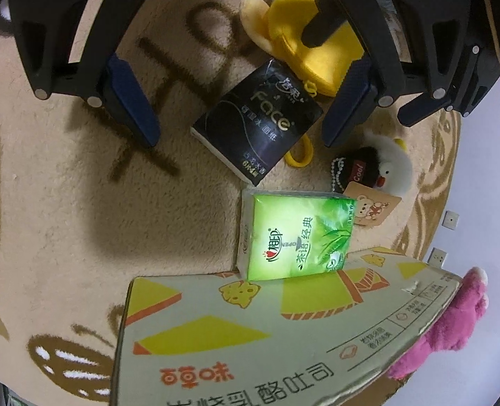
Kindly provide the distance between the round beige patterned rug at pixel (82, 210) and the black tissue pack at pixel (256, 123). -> Approximately 11.1 centimetres.
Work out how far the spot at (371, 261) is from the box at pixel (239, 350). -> Approximately 14.1 centimetres.
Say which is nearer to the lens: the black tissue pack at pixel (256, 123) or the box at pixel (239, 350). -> The box.
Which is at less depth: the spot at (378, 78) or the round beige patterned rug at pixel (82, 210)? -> The spot at (378, 78).
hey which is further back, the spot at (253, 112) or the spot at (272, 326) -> The spot at (253, 112).
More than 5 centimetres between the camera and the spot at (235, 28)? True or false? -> True.
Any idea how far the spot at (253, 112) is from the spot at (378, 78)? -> Approximately 6.6 centimetres.
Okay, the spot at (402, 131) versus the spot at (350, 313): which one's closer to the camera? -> The spot at (350, 313).
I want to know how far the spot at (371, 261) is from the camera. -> Approximately 15.9 centimetres.
